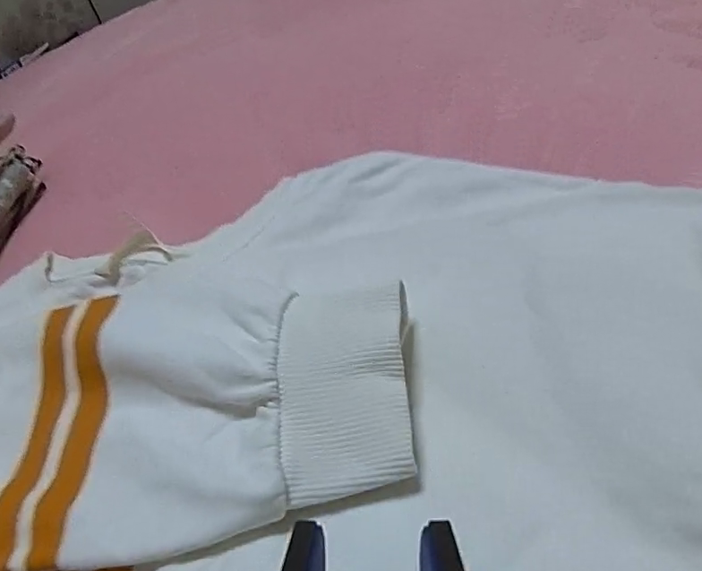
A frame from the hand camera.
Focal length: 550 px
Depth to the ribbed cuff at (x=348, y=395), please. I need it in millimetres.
roughly 183 millimetres

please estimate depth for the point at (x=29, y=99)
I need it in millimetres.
roughly 968 millimetres

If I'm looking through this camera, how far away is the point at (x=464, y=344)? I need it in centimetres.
roughly 19.3 centimetres

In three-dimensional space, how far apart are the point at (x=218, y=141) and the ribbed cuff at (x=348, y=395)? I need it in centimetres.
roughly 27.7 centimetres

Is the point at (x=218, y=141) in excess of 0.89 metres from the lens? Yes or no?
no

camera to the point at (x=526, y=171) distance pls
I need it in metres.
roughly 0.250 metres

